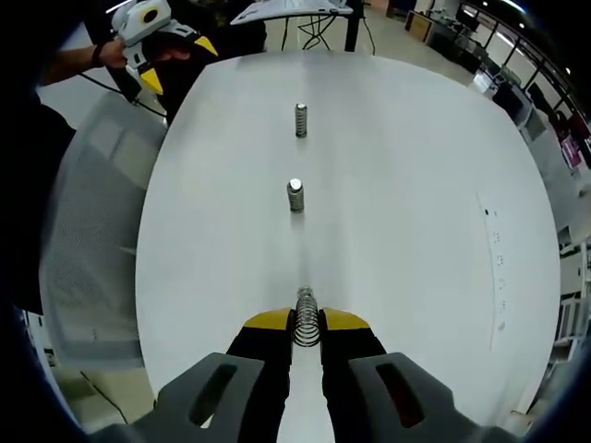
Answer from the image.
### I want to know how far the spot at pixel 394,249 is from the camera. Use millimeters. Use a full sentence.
Along the camera's viewing axis, the spot at pixel 394,249 is 218mm out.

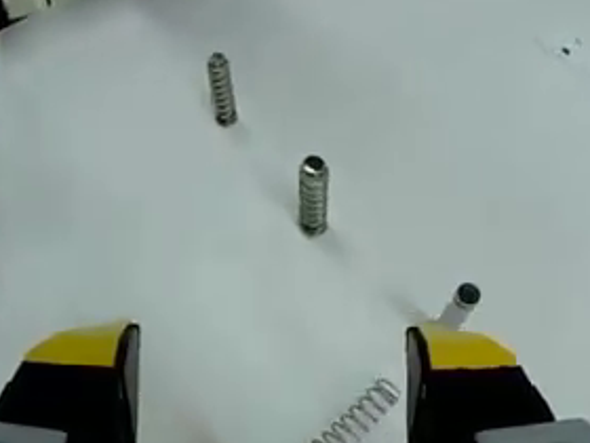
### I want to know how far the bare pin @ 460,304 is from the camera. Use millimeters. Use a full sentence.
Along the camera's viewing axis, the bare pin @ 460,304 is 184mm out.

